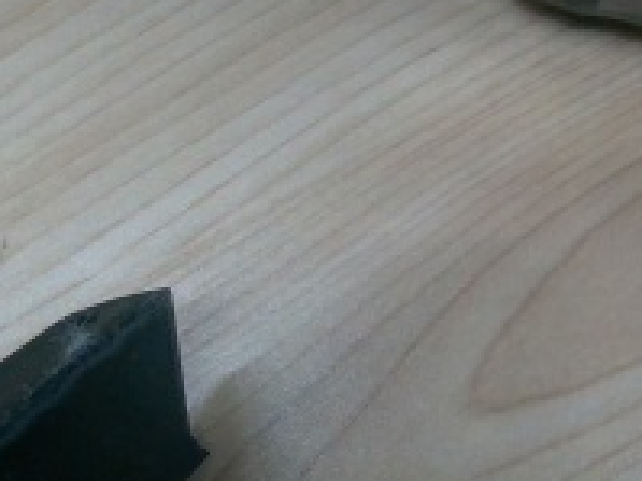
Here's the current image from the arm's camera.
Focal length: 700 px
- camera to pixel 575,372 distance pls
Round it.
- 0.10 meters.
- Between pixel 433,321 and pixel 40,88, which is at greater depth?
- Pixel 40,88.
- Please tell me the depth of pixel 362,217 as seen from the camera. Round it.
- 0.11 meters.
